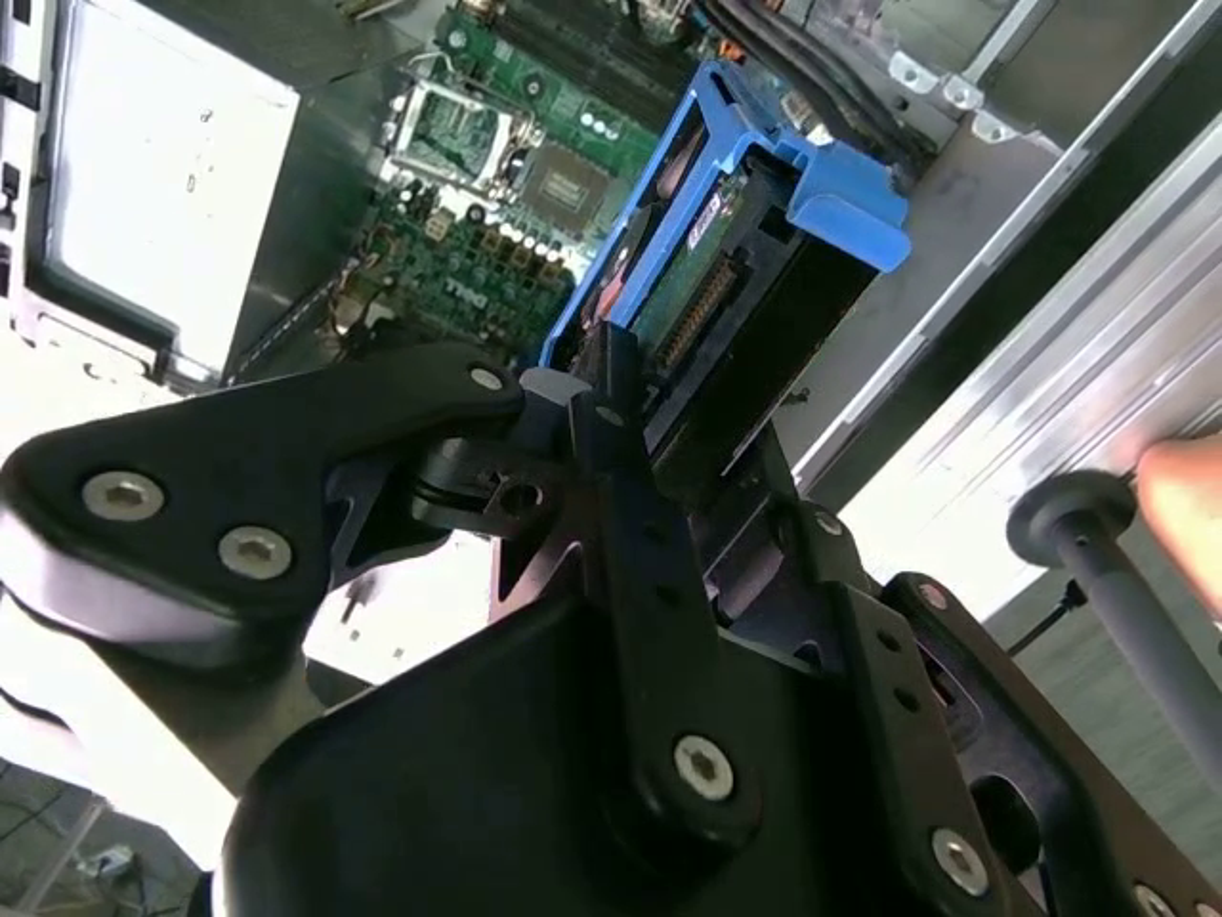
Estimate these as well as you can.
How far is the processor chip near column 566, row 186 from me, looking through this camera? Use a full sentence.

In this image, the depth of the processor chip near column 566, row 186 is roughly 41 centimeters.

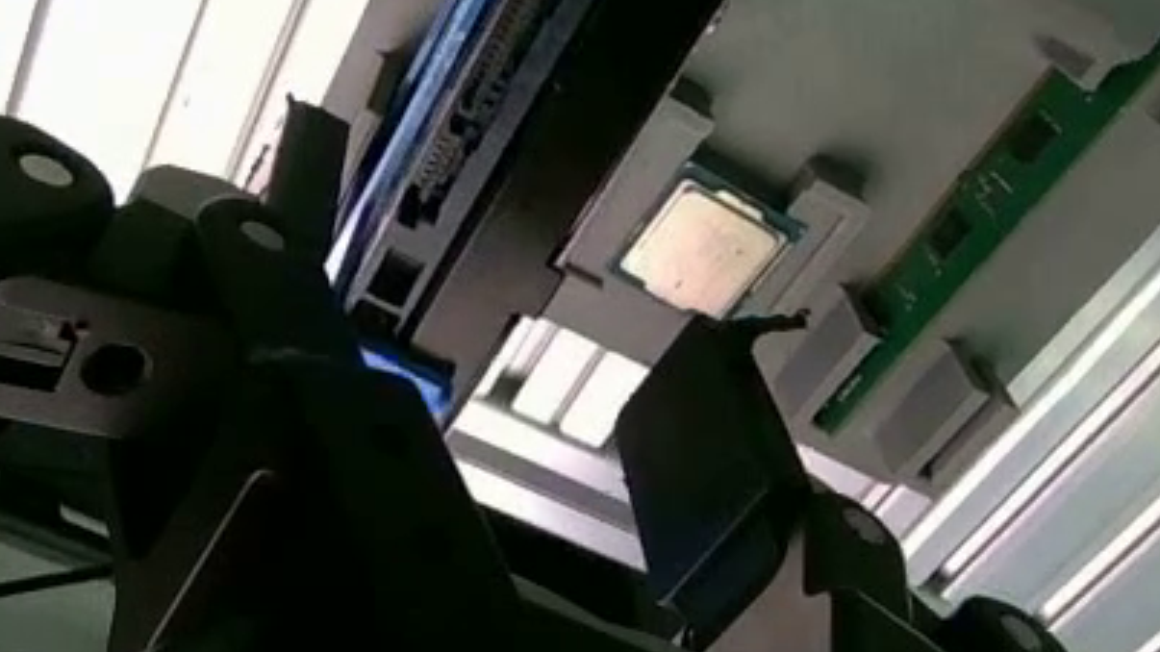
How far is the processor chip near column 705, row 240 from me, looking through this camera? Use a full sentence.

In this image, the depth of the processor chip near column 705, row 240 is roughly 29 centimeters.

